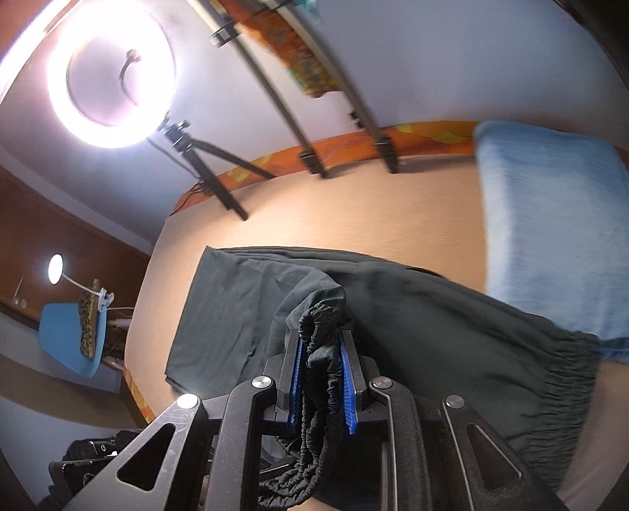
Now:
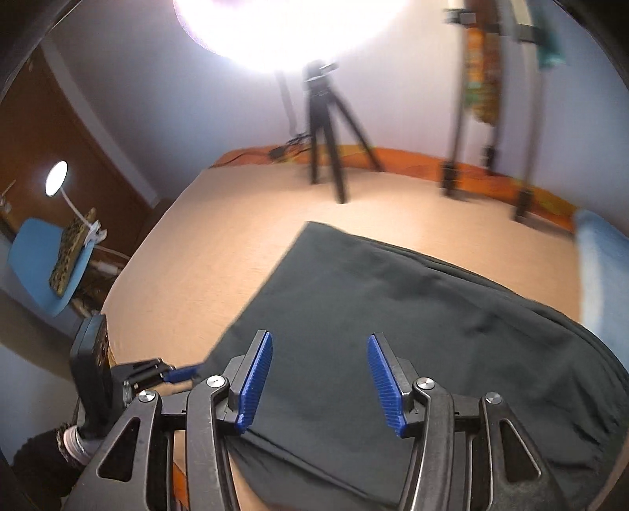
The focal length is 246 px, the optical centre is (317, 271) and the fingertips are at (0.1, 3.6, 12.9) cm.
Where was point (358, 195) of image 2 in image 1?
[256, 208]
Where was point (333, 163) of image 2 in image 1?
[221, 193]
